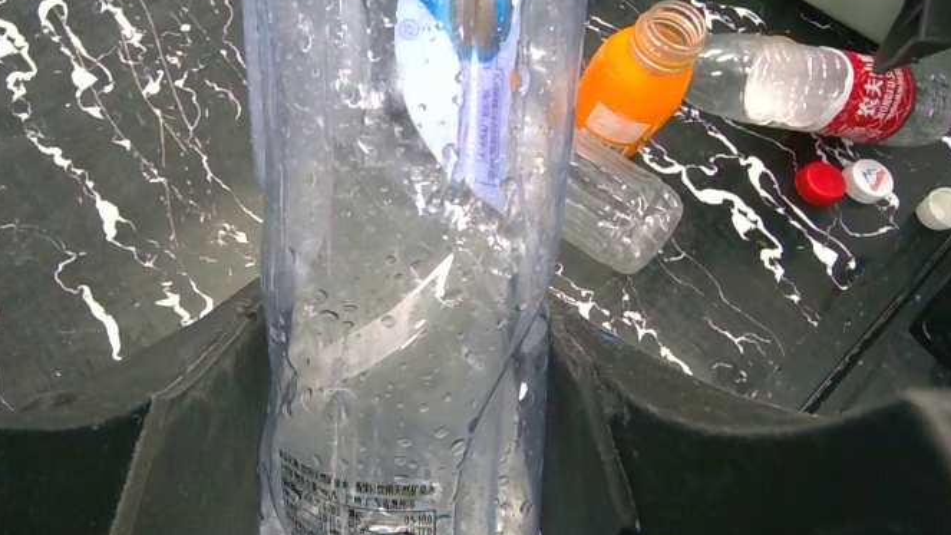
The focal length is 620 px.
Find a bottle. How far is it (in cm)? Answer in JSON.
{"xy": [778, 83], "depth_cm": 43.0}
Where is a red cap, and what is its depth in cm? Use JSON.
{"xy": [821, 178], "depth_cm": 44.6}
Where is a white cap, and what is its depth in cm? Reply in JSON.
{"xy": [943, 212], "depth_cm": 46.0}
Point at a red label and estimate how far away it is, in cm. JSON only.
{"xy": [871, 116], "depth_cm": 42.9}
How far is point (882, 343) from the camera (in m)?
0.415
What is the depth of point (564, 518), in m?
0.094
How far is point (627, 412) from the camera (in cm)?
7.1
